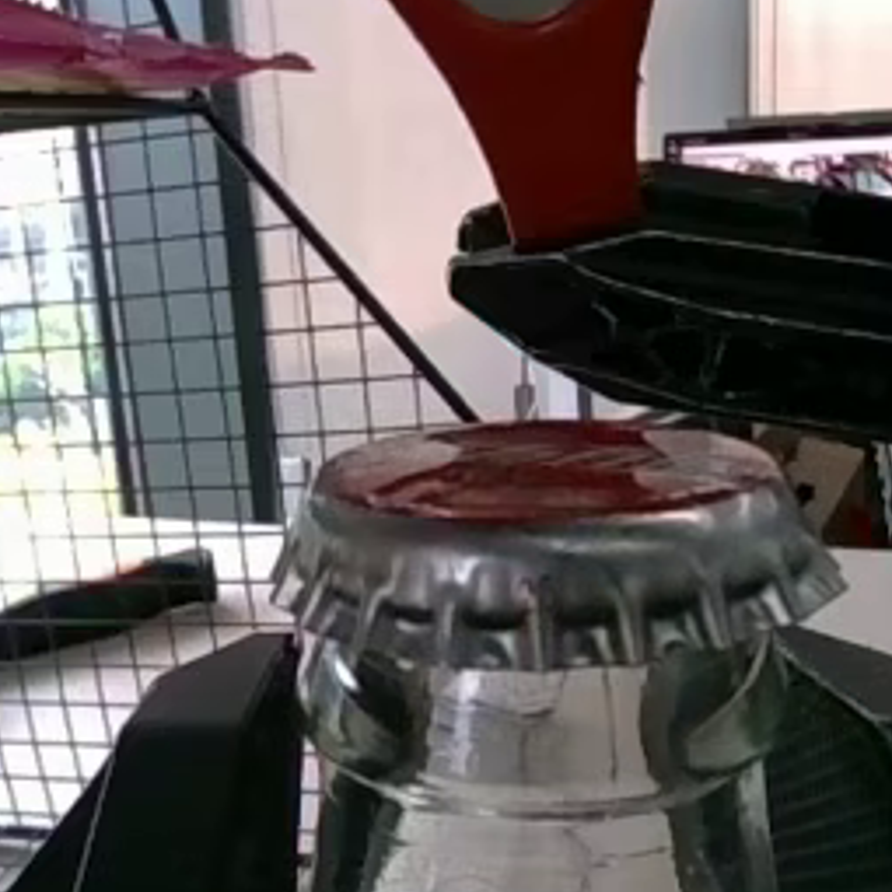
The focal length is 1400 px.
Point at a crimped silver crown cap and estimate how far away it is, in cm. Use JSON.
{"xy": [508, 547], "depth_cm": 7.5}
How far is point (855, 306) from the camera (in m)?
0.166
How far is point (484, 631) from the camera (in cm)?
7.5
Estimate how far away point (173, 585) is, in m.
0.632
